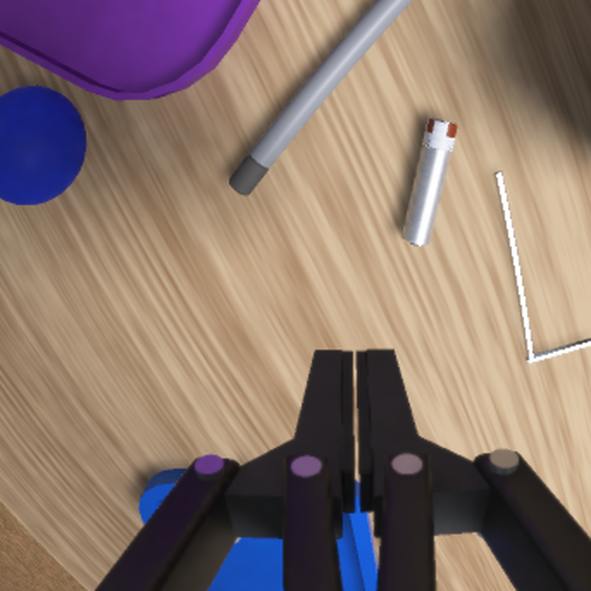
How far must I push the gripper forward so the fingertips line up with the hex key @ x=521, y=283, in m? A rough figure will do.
Roughly 0.08m
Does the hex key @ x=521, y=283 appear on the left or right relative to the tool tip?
Right
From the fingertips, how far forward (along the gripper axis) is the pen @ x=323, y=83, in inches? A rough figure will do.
Roughly 3in
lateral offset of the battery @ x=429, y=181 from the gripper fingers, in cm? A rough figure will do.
Right: 3cm
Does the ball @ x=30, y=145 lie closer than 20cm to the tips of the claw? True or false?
True
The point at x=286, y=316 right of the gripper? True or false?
False
